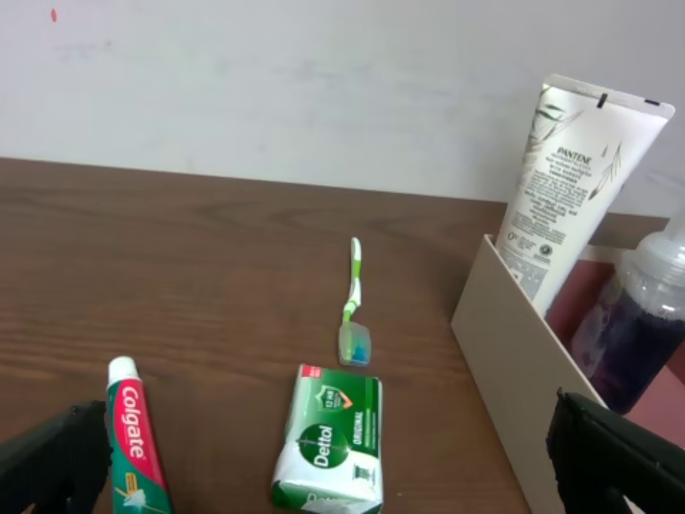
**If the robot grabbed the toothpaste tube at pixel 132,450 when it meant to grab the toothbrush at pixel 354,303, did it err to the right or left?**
Left.

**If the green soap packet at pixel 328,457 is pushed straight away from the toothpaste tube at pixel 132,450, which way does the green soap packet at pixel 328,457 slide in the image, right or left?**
Right.

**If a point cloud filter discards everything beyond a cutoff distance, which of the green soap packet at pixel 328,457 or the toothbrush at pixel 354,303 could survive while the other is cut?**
The green soap packet.

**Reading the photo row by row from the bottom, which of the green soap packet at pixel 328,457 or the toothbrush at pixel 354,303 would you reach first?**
The green soap packet.

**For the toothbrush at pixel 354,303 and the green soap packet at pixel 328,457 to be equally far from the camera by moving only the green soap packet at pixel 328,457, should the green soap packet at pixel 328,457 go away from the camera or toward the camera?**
Away from the camera.

